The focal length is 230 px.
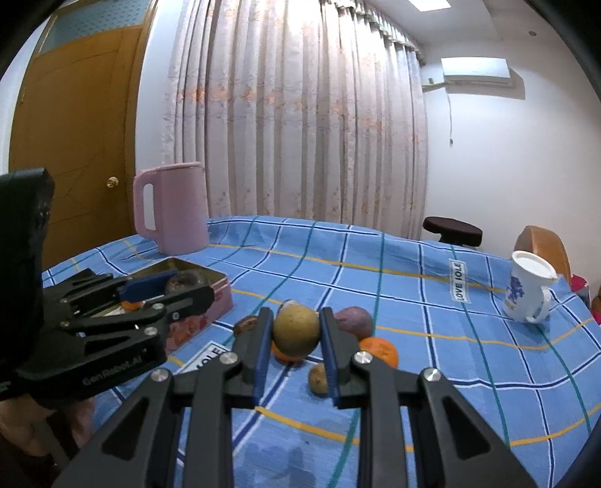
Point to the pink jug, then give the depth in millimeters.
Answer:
(172, 206), 466 millimeters

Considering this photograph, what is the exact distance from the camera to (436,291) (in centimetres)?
33.6

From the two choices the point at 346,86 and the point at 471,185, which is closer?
the point at 346,86

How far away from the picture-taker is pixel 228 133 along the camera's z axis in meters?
1.040

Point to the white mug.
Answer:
[529,289]

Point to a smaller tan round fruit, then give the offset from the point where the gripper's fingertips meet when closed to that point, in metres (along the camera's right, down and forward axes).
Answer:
[296, 330], offset (0.001, -0.002, -0.024)

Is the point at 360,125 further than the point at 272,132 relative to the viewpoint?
Yes

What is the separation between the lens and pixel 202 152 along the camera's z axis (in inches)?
38.68

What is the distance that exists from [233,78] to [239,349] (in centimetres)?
136.5

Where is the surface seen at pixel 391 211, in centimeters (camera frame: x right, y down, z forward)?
(92.9, -43.0, 200.6)

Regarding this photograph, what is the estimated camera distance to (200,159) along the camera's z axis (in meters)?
0.986

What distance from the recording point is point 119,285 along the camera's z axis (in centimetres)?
14.0

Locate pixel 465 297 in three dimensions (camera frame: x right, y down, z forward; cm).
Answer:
(30.1, 7.1, 31.7)

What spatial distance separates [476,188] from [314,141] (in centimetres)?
180.8

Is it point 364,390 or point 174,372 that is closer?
point 364,390

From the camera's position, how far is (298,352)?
0.346ft

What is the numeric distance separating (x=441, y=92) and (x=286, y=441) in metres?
2.981

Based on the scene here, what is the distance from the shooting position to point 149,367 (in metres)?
0.083

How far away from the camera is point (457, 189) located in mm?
1925

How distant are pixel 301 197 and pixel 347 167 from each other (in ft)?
1.347
